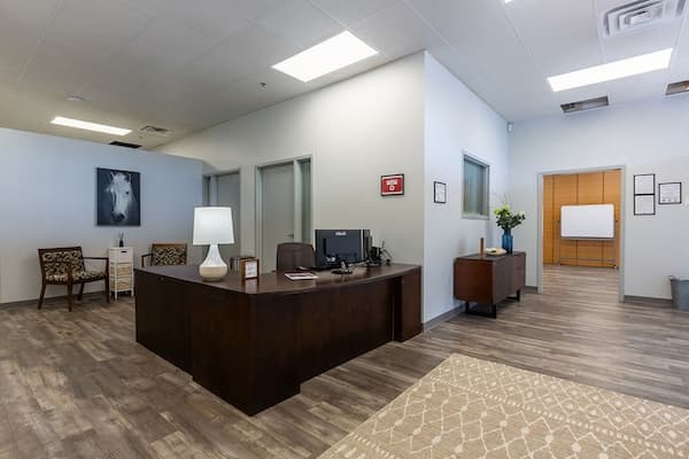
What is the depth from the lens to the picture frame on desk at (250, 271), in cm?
252.1
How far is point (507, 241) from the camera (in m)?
5.238
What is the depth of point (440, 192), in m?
4.082
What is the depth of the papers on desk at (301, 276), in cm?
288.9
